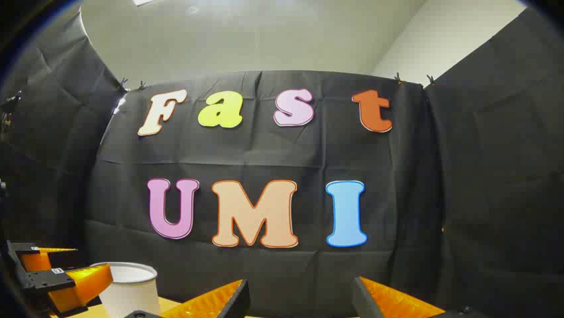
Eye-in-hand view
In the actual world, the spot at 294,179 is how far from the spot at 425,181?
About 71.9 centimeters.
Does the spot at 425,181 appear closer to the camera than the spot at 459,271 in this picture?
No.
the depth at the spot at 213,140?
About 112.4 centimeters.
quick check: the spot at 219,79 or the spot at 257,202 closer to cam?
The spot at 257,202.
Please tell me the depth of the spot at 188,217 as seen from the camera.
About 94.4 centimeters.
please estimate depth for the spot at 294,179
About 101.5 centimeters.
